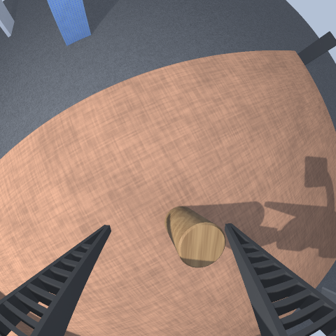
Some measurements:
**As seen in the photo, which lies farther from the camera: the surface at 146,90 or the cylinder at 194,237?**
Probably the surface at 146,90.

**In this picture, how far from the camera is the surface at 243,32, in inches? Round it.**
46 inches, roughly.

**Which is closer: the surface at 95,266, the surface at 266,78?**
the surface at 95,266

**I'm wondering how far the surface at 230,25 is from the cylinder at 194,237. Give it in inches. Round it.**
roughly 76 inches

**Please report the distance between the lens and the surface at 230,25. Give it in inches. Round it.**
Approximately 45 inches.

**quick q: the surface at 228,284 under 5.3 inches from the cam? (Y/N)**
N

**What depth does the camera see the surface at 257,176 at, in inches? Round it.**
Estimated at 7 inches.

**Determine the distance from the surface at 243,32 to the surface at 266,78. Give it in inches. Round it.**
67 inches or so.

